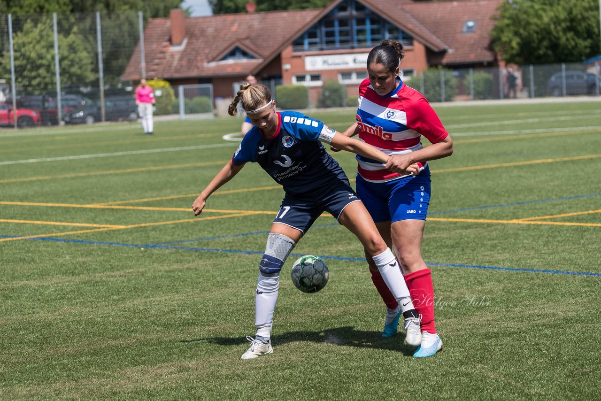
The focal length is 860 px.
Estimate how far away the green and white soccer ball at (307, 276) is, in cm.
679.3
